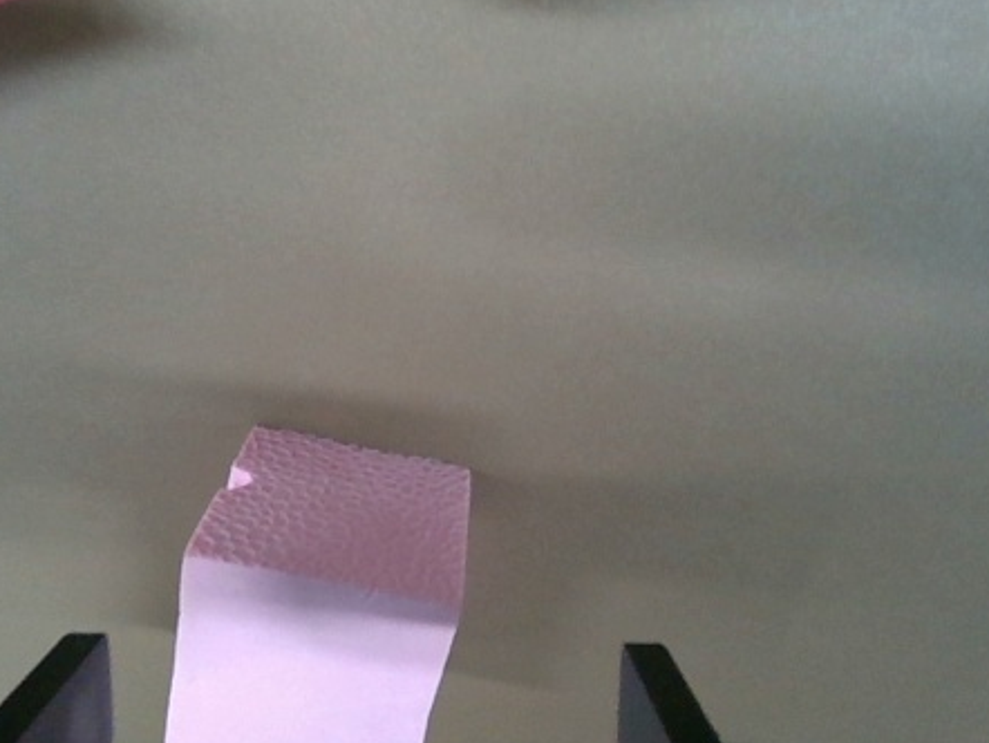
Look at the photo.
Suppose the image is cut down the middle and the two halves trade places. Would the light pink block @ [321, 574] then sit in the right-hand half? yes
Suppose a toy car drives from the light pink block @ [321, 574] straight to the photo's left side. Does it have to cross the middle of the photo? no
